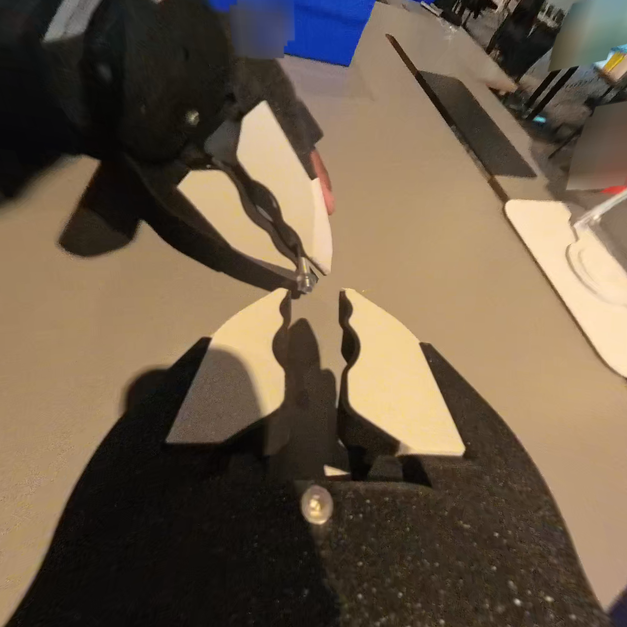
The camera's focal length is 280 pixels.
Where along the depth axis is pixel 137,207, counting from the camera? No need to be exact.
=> Approximately 21 cm.
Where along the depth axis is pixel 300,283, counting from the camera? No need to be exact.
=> Approximately 15 cm.
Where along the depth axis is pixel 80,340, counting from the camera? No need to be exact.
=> Approximately 16 cm.
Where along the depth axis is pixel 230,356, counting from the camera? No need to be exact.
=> Approximately 8 cm.
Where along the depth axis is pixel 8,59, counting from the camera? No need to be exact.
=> Approximately 14 cm.
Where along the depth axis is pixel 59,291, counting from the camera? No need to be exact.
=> Approximately 17 cm.
